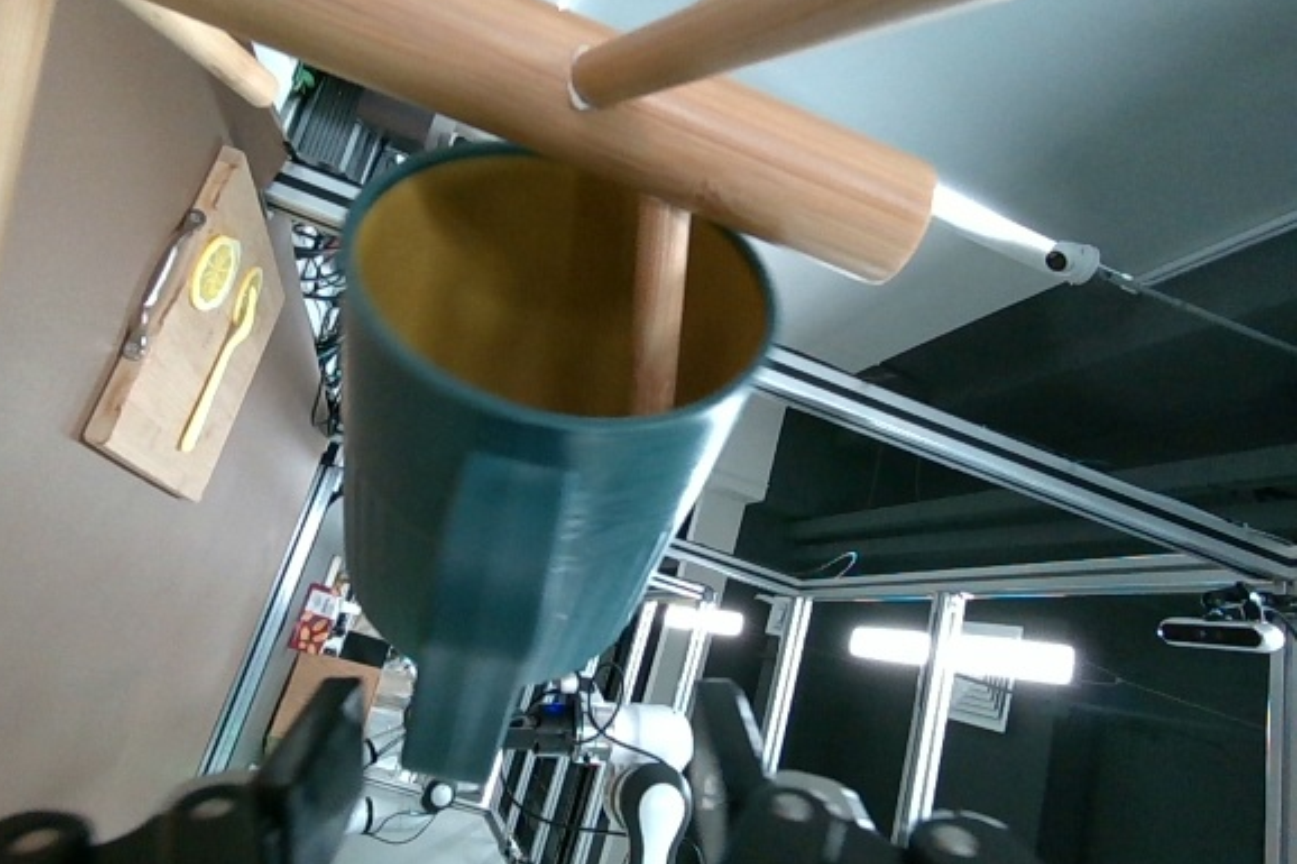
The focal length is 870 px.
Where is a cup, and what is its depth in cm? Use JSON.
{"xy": [517, 503], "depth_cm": 14.2}
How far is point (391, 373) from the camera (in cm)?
13.3
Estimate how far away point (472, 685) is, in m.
0.173
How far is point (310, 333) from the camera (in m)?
1.229
